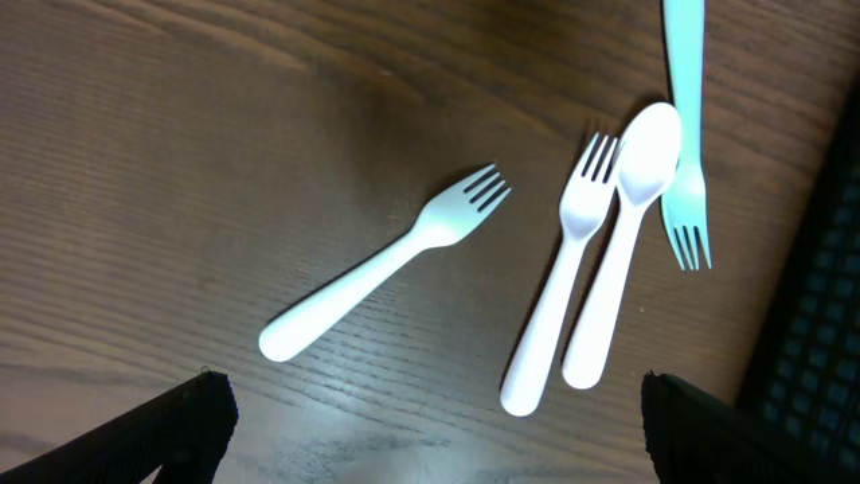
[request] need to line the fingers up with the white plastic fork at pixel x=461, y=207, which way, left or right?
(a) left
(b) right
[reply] (b)
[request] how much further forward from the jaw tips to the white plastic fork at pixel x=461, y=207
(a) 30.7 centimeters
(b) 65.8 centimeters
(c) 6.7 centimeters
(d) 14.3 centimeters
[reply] (d)
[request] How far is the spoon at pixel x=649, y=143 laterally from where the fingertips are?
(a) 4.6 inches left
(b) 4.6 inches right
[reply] (b)
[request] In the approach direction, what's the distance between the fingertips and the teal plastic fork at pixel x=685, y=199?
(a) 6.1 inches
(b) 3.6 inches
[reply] (a)
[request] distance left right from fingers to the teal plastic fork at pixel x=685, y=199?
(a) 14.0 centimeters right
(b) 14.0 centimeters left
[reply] (a)
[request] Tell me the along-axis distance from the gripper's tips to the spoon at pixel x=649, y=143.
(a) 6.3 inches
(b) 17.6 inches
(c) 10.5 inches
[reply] (a)
